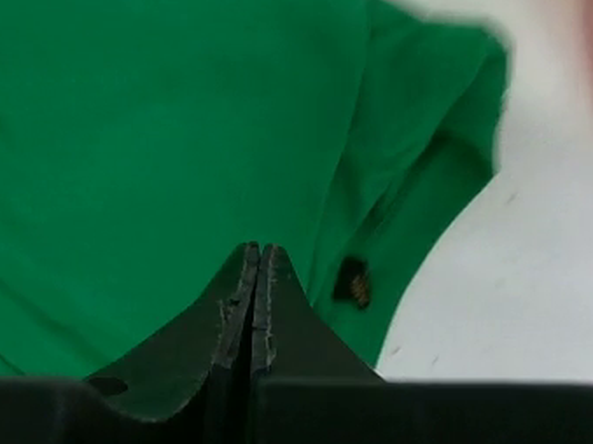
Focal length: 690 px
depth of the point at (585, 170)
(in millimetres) 295 mm
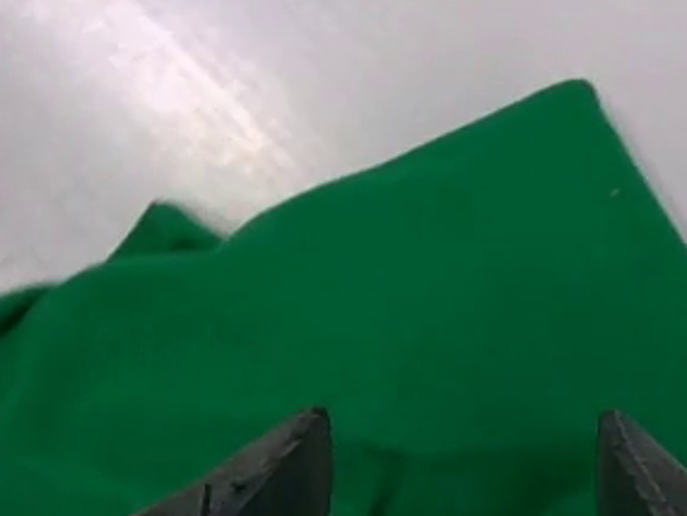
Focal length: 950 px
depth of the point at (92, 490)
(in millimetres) 236 mm
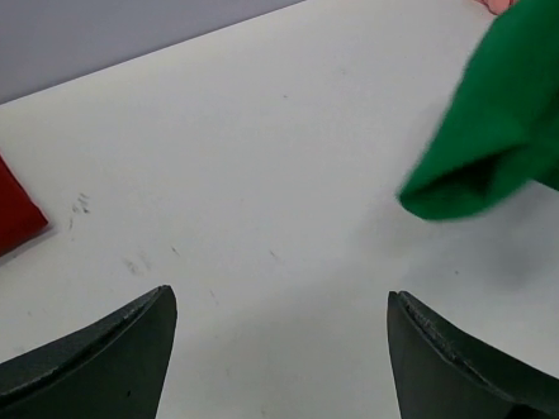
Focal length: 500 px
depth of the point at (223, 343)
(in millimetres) 389 mm
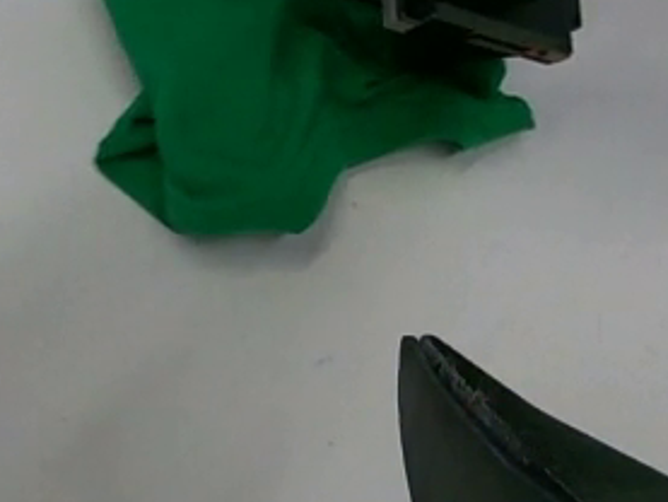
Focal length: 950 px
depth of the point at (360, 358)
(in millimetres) 392 mm
